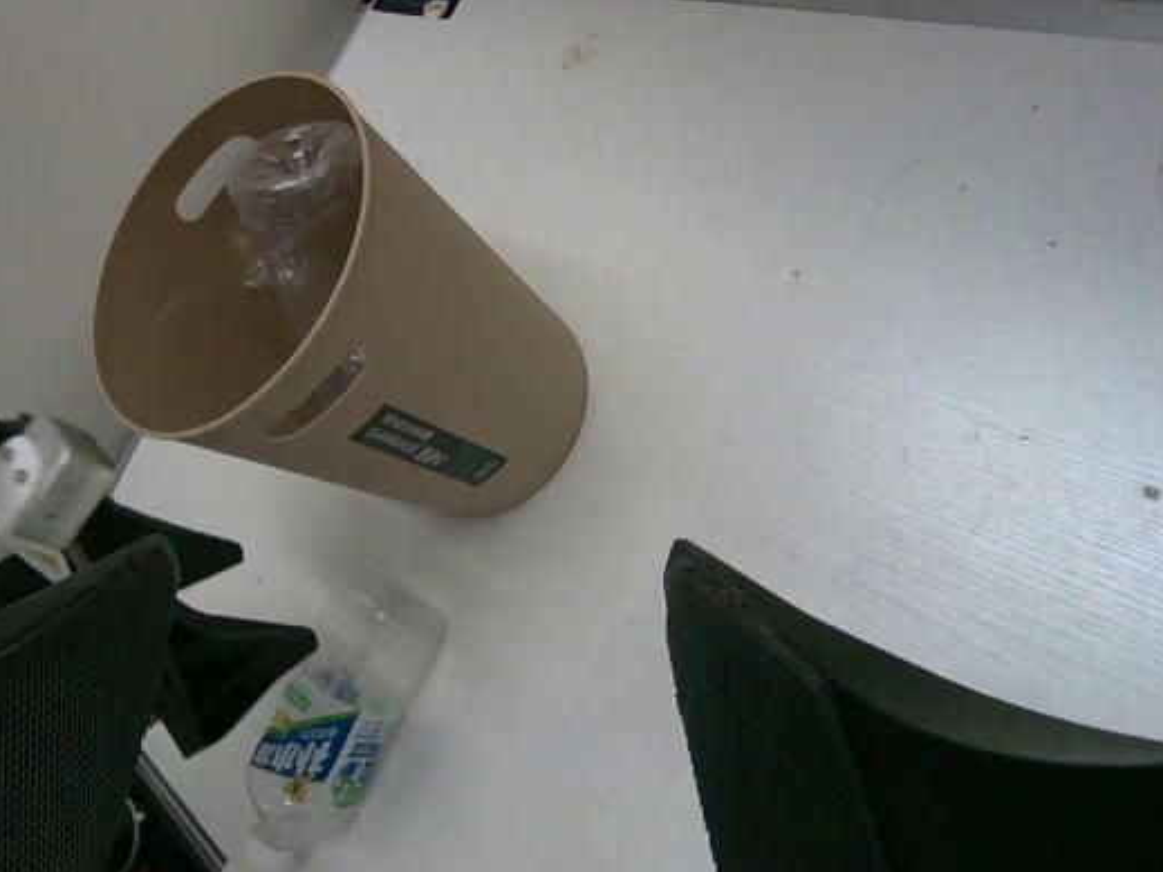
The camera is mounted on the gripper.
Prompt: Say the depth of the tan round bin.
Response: 440mm

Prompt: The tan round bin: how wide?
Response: 168mm

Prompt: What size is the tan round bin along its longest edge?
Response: 284mm

